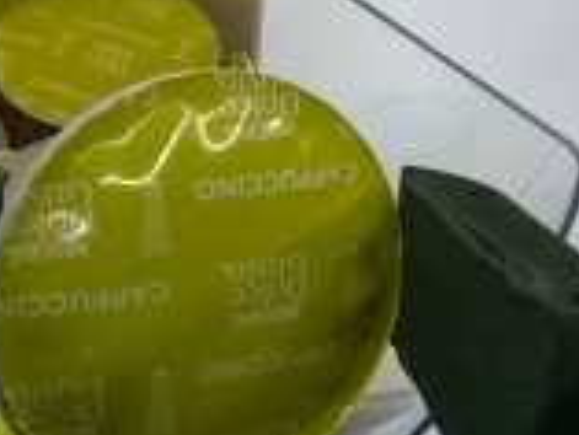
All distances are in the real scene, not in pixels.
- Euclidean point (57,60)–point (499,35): 295 mm
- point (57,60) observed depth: 174 mm
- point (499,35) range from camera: 419 mm
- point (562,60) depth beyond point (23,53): 234 mm
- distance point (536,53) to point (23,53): 298 mm
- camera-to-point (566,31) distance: 422 mm
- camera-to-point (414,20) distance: 424 mm
